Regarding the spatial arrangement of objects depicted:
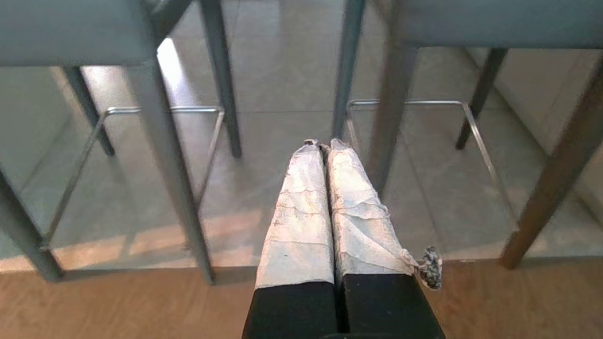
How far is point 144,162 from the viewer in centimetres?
109.3

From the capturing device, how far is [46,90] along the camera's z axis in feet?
3.680

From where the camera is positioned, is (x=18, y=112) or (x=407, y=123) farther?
(x=407, y=123)

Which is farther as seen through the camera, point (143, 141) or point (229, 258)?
point (143, 141)

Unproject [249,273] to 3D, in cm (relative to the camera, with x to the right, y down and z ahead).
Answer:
(-11.9, 24.1, 84.9)

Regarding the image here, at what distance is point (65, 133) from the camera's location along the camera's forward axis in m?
1.193

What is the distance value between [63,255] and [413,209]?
2.895ft

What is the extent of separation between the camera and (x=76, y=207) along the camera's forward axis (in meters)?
0.961

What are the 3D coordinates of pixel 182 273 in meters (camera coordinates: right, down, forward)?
(-0.273, 0.239, 0.835)

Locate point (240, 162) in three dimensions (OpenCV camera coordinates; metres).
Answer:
(-0.184, -0.021, 1.108)

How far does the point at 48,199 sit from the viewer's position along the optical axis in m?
0.989

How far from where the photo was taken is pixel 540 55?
1078 mm

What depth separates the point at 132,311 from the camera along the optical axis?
768 millimetres

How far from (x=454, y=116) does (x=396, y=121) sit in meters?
0.788

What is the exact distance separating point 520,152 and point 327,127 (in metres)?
0.597

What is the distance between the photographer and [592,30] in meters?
0.492

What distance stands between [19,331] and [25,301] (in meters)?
0.068

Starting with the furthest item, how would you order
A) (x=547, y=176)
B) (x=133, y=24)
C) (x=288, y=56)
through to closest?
(x=288, y=56) → (x=547, y=176) → (x=133, y=24)

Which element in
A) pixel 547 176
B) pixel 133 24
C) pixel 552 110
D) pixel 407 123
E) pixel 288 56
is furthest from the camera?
pixel 288 56

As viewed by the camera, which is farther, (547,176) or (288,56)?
(288,56)

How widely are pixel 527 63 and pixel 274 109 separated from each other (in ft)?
2.635

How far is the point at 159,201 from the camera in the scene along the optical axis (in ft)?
3.241

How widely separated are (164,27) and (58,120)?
0.932 m
